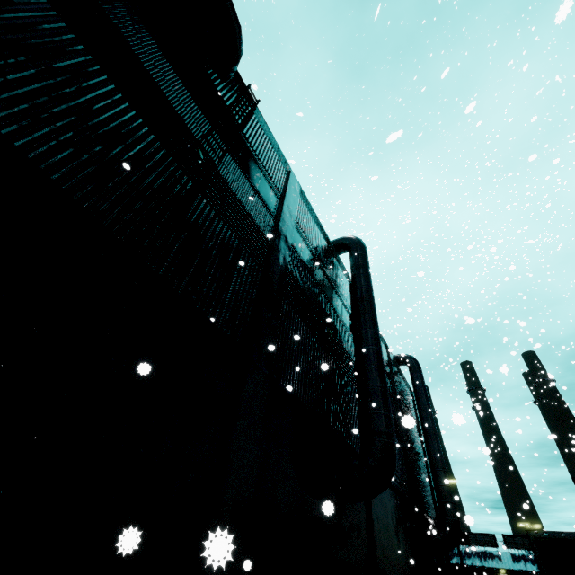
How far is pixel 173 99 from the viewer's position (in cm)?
715

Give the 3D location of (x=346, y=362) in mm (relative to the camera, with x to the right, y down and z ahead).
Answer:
(2675, 3411, 13070)

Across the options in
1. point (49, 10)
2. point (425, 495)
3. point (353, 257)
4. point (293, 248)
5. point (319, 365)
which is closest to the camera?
point (49, 10)

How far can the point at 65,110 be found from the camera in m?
4.48

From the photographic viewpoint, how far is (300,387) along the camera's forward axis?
8.58 meters

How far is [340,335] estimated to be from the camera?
44.4 ft

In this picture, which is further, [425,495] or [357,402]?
[425,495]

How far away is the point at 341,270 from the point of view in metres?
17.4

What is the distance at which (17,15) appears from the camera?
4.25m

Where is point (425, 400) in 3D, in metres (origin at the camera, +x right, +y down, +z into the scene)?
(10.37, 8.47, 21.61)

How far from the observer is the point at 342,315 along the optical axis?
15.2 m

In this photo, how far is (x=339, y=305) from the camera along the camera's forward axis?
15.2 metres

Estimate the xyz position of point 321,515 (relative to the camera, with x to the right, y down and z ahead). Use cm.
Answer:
(88, 598, 755)

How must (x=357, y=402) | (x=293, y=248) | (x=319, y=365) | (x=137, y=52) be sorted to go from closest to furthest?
(x=137, y=52) < (x=319, y=365) < (x=293, y=248) < (x=357, y=402)

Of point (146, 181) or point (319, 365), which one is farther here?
point (319, 365)

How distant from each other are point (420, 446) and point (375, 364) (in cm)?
1809

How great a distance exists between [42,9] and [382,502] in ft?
56.2

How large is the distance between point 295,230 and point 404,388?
19.7 meters

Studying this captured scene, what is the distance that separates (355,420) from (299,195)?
10.5 metres

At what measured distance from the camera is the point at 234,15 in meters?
8.91

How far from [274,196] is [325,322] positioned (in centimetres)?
563

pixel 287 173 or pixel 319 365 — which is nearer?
pixel 319 365

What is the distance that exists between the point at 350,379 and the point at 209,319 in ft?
29.4
